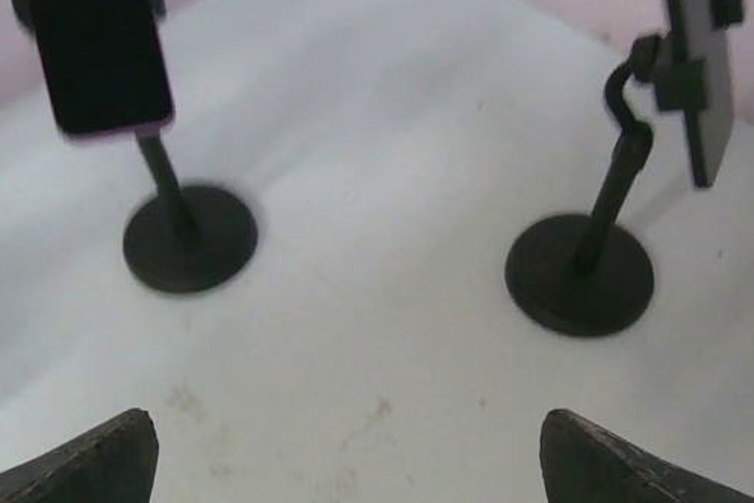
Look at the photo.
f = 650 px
Quick one, camera's view: which side of the phone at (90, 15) is farther from the gripper, right or left? Left.
Would a gripper entering from the left border of the photo reach the stand at (193, 228) sooner than one entering from the right border? Yes.
